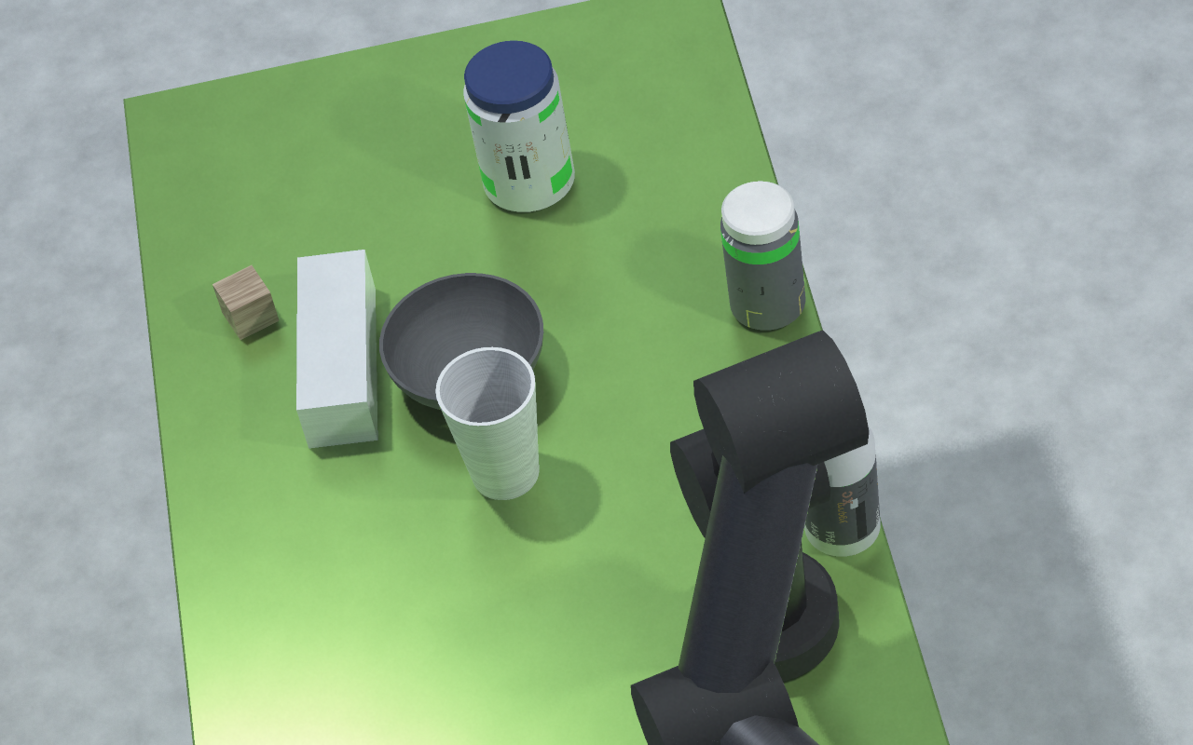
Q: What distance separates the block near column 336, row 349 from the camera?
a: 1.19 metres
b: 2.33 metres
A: b
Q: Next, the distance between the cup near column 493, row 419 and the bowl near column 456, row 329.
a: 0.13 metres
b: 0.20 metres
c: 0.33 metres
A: a
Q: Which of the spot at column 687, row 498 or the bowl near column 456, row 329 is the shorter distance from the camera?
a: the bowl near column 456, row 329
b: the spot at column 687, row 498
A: b
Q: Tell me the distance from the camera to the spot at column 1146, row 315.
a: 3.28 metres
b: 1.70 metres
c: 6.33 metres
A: a
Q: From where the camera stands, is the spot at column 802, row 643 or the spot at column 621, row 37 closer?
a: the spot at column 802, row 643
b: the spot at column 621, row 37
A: a
